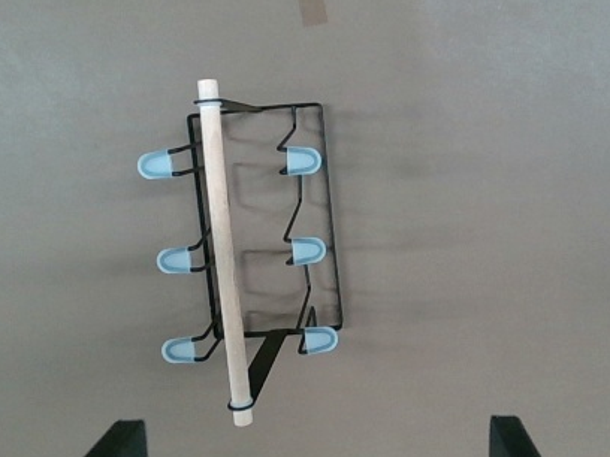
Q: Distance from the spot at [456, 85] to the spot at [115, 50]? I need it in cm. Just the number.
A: 33.2
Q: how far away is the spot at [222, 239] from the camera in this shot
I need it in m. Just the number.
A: 0.402
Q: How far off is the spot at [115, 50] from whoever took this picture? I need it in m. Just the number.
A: 0.574
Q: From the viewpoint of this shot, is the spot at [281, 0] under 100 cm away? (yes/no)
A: Yes.
